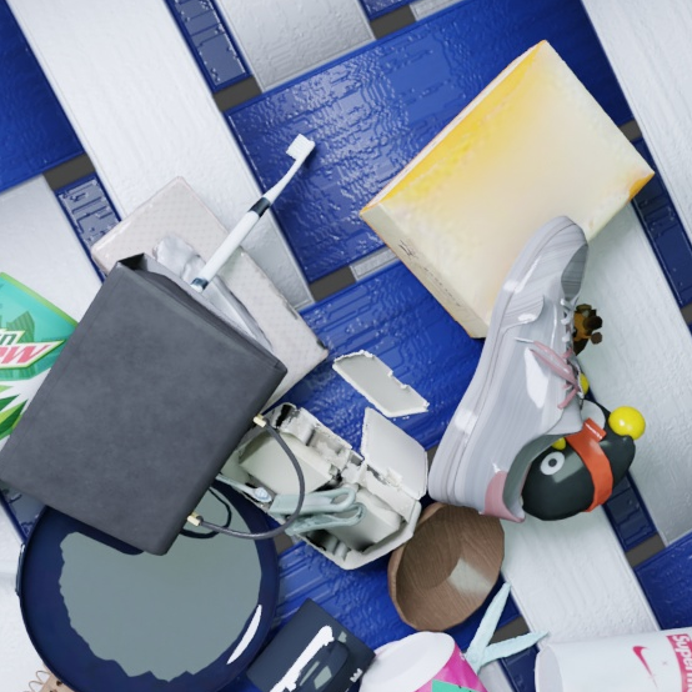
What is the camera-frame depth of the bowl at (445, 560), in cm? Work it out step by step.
Opposite edges: (440, 503), (440, 631)
True span across the view: about 10.5 cm
Apparent span = 631 - 503 = 128 px
Focal length: about 1150 px
Distance from the camera = focal length * true span / apparent span = 1150 * 10.5 / 128 = 94.3 cm
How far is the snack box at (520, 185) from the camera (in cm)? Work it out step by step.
Opposite edges: (410, 271), (597, 101)
True span across the view: about 20.5 cm
Apparent span = sqrt((597 - 410)^2 + (271 - 101)^2) = 253 px
Distance from the camera = focal length * true span / apparent span = 1150 * 20.5 / 253 = 93.2 cm
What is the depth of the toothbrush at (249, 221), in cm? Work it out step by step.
Opposite edges: (310, 137), (193, 290)
True span across the view: about 14.6 cm
Apparent span = sqrt((310 - 193)^2 + (290 - 137)^2) = 193 px
Distance from the camera = focal length * true span / apparent span = 1150 * 14.6 / 193 = 87.0 cm
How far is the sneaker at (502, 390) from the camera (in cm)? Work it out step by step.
Opposite edges: (579, 226), (469, 508)
True span across the view: about 22.6 cm
Apparent span = sqrt((579 - 469)^2 + (508 - 226)^2) = 303 px
Distance from the camera = focal length * true span / apparent span = 1150 * 22.6 / 303 = 85.8 cm
